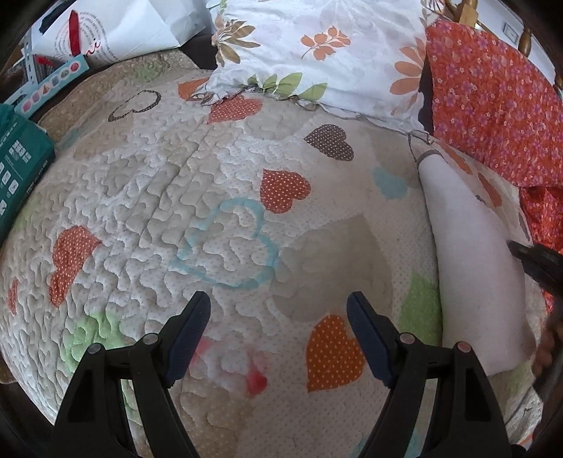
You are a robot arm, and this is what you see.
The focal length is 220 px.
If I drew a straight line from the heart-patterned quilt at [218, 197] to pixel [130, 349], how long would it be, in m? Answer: 0.177
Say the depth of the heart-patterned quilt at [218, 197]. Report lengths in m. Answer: 0.217
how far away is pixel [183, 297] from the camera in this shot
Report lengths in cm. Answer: 15.9
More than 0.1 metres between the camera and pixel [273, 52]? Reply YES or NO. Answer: YES
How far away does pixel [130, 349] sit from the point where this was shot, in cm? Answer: 6.0
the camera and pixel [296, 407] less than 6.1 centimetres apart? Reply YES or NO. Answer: NO
